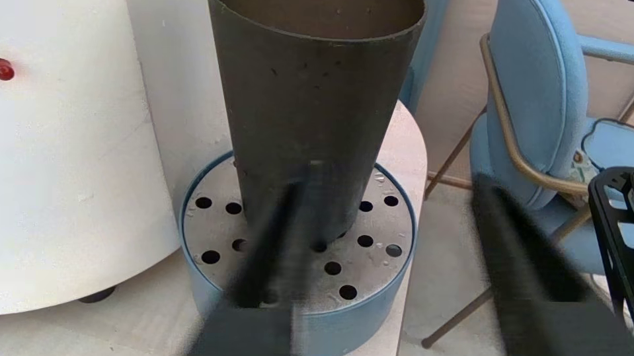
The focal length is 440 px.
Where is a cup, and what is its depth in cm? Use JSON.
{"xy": [314, 97], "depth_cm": 13.9}
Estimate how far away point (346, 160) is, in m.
0.170
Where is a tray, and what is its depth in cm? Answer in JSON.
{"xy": [326, 335], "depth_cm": 20.2}
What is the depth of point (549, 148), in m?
0.619
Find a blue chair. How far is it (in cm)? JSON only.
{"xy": [539, 84], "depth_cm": 62.4}
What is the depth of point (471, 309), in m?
0.880
